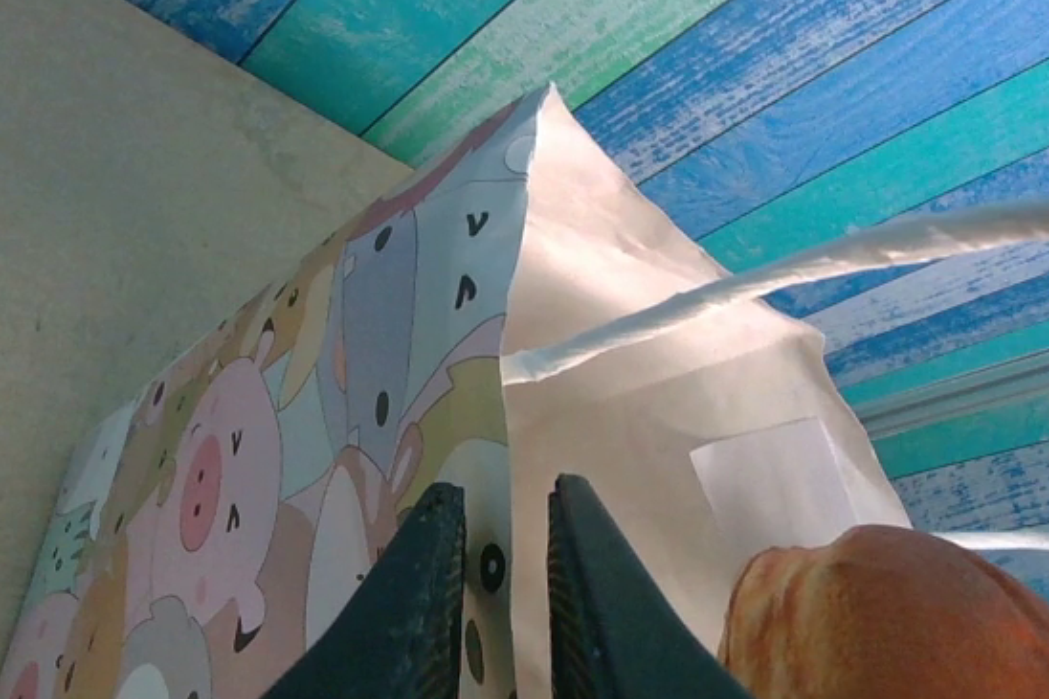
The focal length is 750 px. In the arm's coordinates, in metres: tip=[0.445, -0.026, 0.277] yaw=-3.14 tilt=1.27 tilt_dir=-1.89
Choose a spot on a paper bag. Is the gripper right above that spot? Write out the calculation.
Paper bag: pixel (228, 506)
Spot straight below the gripper: (507, 516)
Error right in the picture ≈ 0.005 m (measured parallel to the ground, though from here the point appears left of the landing spot)
Error up in the picture ≈ 0.026 m
Picture right, in the arm's axes = (cos(yaw), sin(yaw)) = (cos(-3.14), sin(-3.14)) = (-1.000, -0.002)
Picture up, in the arm's axes = (-sin(yaw), cos(yaw)) = (0.002, -1.000)
Move = error right · picture right + error up · picture up = 0.005 · (-1.000, -0.002) + 0.026 · (0.002, -1.000) = (-0.005, -0.026) m
New position = tip + move = (0.445, -0.026) + (-0.005, -0.026) = (0.440, -0.052) m
Distance to move = √((-0.005)² + (-0.026)²) = 0.026 m
Lined up (within 0.02 m)? 0.026 ≥ 0.02, so no
